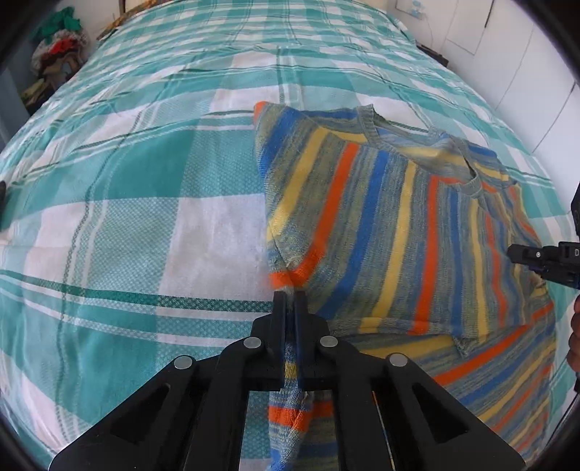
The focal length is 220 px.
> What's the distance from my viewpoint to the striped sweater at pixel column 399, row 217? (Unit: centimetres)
13.5 cm
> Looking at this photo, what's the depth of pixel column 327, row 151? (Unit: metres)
0.158 m
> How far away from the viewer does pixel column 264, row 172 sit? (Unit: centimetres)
14.2 cm
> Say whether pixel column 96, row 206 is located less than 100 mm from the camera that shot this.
No
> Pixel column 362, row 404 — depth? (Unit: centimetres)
4.9 cm
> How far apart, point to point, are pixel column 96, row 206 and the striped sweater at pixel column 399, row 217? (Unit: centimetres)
23.2 cm
